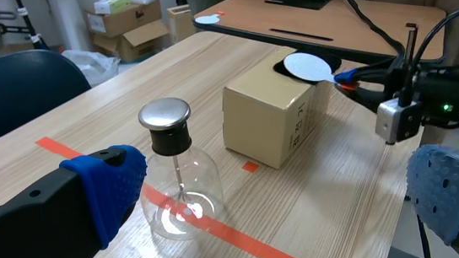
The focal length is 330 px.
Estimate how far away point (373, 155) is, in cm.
50.2
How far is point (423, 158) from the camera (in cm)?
9.7
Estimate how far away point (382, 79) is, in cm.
41.1
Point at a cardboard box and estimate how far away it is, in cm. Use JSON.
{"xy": [273, 110], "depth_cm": 42.5}
